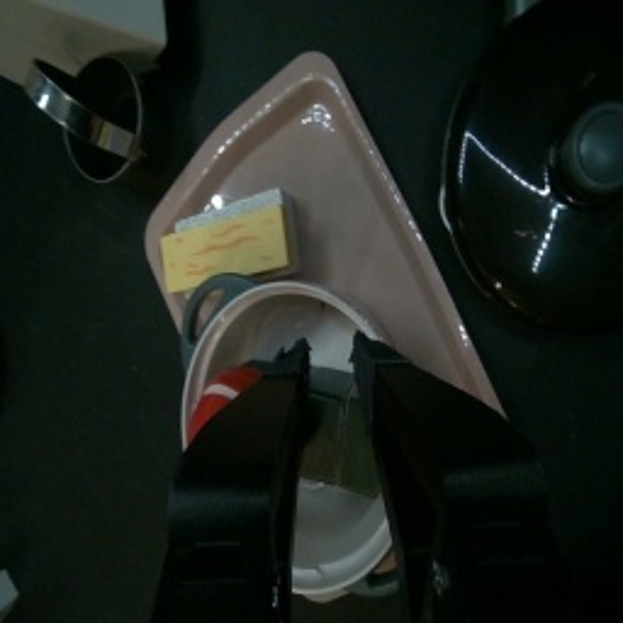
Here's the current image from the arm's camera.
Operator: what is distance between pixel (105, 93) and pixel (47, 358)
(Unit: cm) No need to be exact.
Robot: 16 centimeters
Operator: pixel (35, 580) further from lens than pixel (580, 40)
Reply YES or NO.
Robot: YES
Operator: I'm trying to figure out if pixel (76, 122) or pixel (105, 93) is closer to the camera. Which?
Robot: Pixel (76, 122)
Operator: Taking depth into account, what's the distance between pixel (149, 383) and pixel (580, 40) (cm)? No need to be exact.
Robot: 30 centimeters
